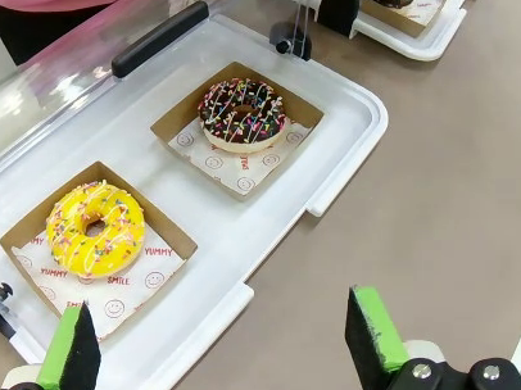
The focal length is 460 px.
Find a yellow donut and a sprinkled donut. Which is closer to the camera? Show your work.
Yellow donut: at (100, 254), depth ≈ 40.1 cm
Sprinkled donut: at (240, 109), depth ≈ 48.7 cm
Depths: 40.1 < 48.7
Closer: yellow donut
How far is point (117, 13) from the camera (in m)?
0.361
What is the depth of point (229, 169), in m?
0.488
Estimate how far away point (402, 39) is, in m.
0.591
